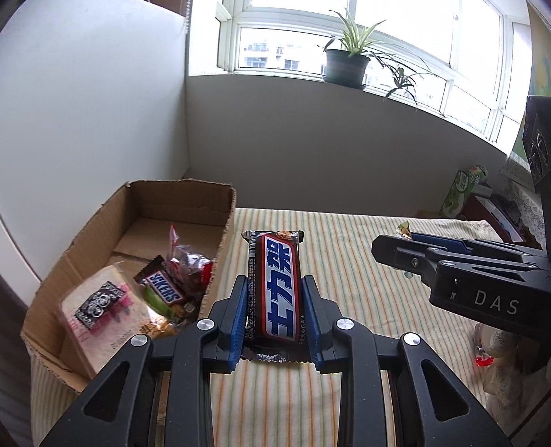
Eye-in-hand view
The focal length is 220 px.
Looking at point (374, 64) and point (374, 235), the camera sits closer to point (374, 235).
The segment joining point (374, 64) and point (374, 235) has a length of 1407 millimetres.
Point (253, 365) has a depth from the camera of 165 millimetres.
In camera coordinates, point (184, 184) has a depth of 269 millimetres.
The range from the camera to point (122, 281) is 164 millimetres.
